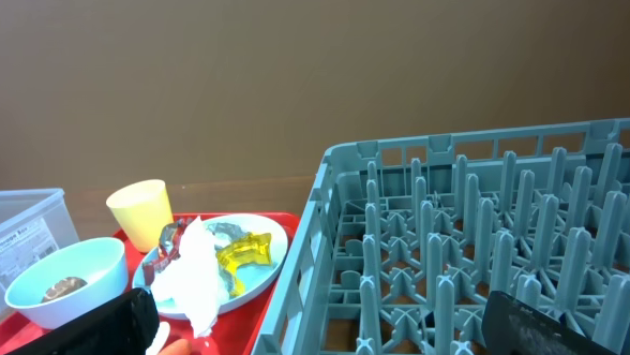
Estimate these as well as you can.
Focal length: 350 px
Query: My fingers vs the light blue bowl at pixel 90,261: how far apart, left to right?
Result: Left by 282 millimeters.
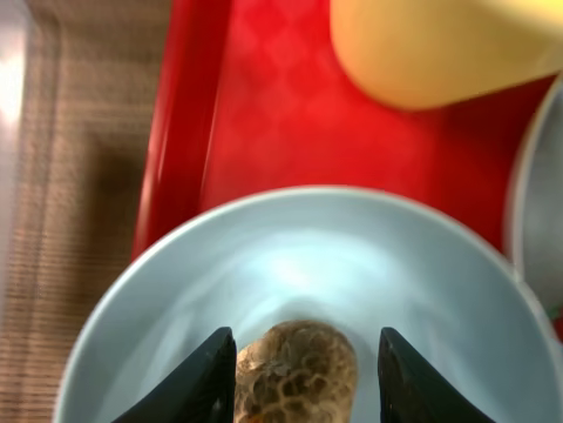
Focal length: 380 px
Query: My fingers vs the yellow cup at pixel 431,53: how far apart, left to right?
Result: Right by 26 millimeters.
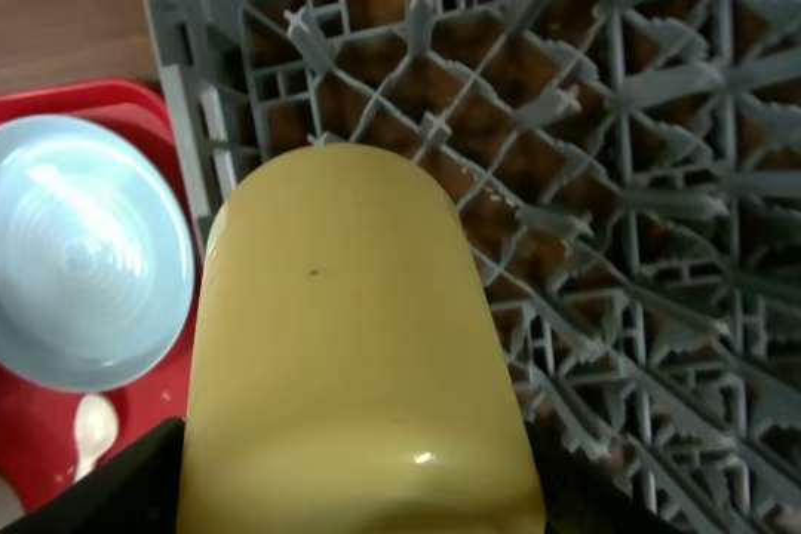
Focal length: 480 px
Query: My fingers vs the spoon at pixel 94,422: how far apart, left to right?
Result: Left by 183 millimeters.
